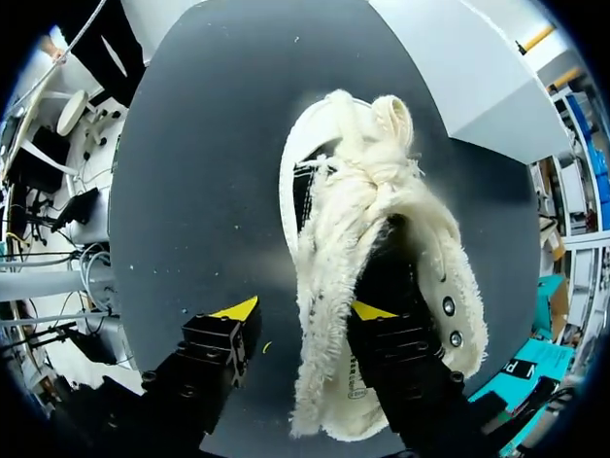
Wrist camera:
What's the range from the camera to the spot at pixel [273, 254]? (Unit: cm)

14.7 cm

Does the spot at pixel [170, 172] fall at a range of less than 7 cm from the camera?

no

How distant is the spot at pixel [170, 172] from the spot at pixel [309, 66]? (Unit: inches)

6.7 in

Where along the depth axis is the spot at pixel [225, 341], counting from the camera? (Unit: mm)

72 mm

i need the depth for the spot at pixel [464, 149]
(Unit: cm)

17.8 cm

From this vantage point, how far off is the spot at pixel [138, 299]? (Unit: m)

0.130 m

